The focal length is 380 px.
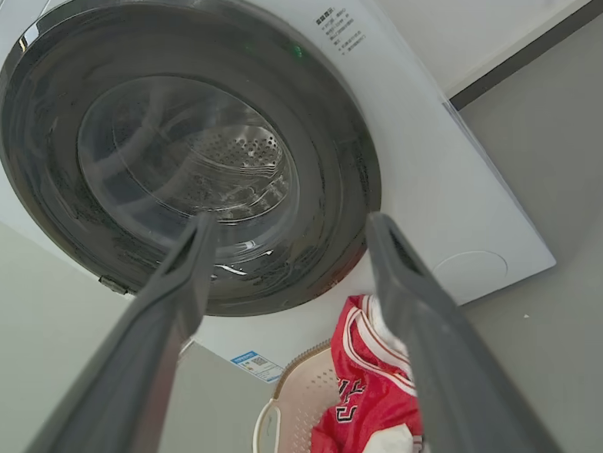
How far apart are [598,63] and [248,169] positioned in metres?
0.78

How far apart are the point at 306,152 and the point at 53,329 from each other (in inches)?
47.00

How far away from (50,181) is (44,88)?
144mm

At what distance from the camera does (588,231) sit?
0.60 m

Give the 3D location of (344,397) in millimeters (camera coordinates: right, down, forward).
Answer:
(72, 292, 671)

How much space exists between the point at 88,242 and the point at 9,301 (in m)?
0.85

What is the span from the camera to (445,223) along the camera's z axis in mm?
525

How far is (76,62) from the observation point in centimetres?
37.4

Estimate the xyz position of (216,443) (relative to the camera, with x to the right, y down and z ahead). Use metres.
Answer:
(-0.203, 0.513, 0.915)

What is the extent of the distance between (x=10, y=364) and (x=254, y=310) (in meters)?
0.93

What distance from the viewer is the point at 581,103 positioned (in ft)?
2.47

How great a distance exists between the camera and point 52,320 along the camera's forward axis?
3.996 ft

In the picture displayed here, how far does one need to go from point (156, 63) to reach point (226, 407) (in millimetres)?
855

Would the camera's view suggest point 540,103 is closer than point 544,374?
No

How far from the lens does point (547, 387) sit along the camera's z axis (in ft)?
1.70

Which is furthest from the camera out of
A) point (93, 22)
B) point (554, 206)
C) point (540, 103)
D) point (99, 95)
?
point (540, 103)

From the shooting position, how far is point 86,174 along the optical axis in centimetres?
51.1

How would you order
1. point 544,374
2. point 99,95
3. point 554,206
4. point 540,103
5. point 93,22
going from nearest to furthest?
point 93,22
point 99,95
point 544,374
point 554,206
point 540,103

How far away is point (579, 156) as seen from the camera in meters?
0.69

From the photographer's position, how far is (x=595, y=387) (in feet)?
1.58

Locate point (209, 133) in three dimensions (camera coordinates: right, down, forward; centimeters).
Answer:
(-12.3, -12.3, 49.3)

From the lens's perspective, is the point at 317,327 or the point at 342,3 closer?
the point at 342,3
